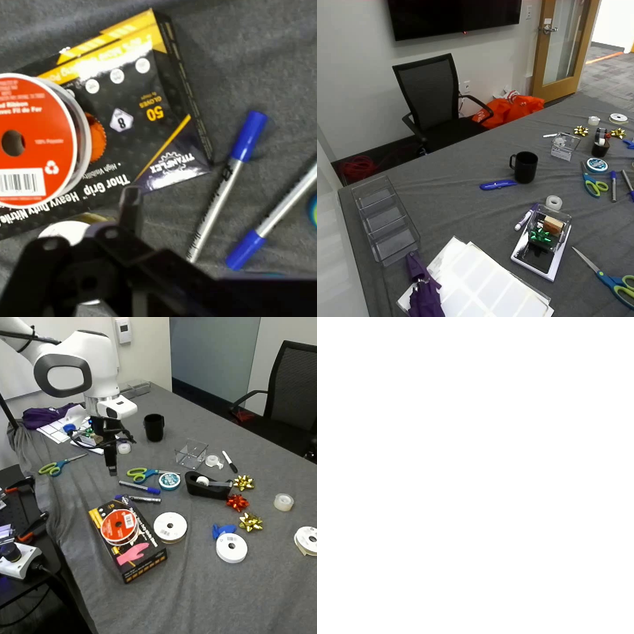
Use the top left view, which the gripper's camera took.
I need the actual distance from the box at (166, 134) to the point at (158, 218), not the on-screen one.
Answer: 4.4 in
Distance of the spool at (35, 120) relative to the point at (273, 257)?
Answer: 10.1 in
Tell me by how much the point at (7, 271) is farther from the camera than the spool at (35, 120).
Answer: 5.7 in
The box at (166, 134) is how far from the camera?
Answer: 10.7 in
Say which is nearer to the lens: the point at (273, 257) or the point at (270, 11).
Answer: the point at (270, 11)
